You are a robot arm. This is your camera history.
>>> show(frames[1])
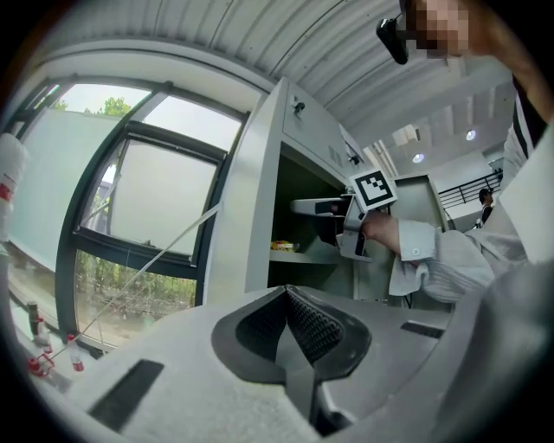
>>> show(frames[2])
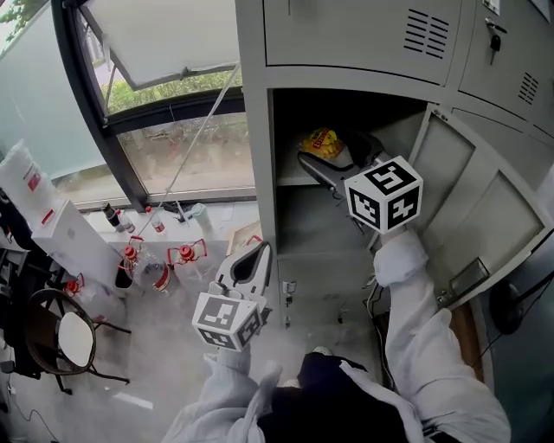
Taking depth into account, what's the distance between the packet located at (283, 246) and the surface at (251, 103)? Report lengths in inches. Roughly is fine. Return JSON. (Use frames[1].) {"answer_in": 59}
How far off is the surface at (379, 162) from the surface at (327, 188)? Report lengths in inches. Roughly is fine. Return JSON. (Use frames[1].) {"answer_in": 219}
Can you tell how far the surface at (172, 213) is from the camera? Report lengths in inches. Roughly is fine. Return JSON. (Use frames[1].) {"answer_in": 27}
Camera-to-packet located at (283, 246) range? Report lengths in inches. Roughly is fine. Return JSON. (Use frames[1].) {"answer_in": 13}
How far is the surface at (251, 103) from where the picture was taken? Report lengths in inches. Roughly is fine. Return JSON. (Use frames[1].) {"answer_in": 41}
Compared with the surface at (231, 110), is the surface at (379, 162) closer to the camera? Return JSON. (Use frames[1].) {"answer": false}
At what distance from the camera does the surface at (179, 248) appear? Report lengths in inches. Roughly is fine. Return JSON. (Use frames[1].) {"answer_in": 26}
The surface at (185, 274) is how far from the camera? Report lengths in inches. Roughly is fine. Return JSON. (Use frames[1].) {"answer_in": 24}
